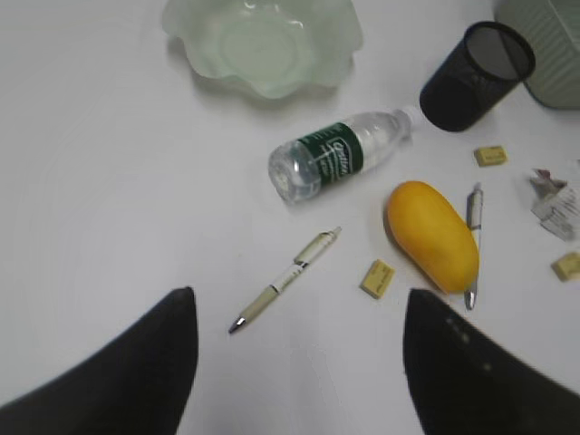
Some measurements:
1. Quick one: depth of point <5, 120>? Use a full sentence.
The distance from the camera to point <5, 120> is 42.9 centimetres.
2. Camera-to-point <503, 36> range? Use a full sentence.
Along the camera's viewing axis, point <503, 36> is 46.9 centimetres out.
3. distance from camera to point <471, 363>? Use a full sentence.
The picture puts point <471, 363> at a depth of 8.1 centimetres.
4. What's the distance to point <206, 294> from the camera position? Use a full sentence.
Judging by eye, point <206, 294> is 40.3 centimetres from the camera.
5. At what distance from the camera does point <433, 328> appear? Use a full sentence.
Point <433, 328> has a depth from the camera of 9.7 centimetres.
